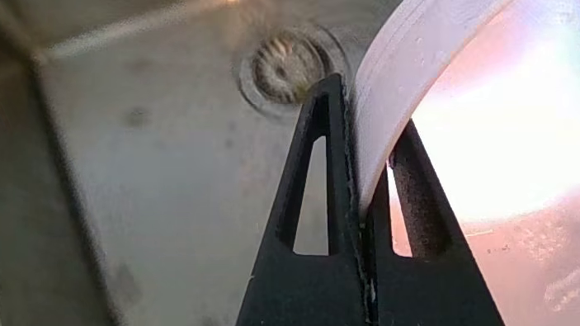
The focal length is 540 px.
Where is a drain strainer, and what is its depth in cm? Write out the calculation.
Pixel: (297, 55)
Edges: (245, 99), (333, 36)
Apparent size = sqrt((333 - 245)**2 + (99 - 36)**2) = 108 px
Physical size ~ 11.9 cm
Depth = focal length * physical size / apparent size = 540 * 11.9 / 108 = 59.5 cm
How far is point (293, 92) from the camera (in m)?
0.558
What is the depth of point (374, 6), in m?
0.596
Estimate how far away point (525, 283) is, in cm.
18.1
